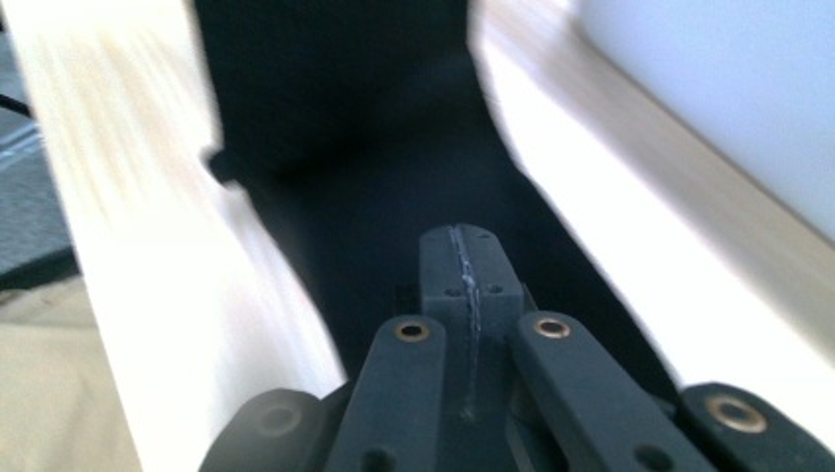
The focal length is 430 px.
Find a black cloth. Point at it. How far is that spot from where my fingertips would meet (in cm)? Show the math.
Where the fingertips would meet: at (450, 268), depth ≈ 11.2 cm
Black cloth: at (363, 152), depth ≈ 15.1 cm
Ahead = object depth - fingertip depth = 15.1 - 11.2 = 3.9 cm
Right of the fingertips ≈ -2.7 cm
Down from the fingertips ≈ -3.8 cm
Distance = √(ahead² + right² + down²) = √(3.9² + (-2.7)² + (-3.8)²) = 6.1 cm
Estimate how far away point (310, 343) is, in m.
0.139
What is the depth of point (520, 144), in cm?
16.2
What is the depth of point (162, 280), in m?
0.155
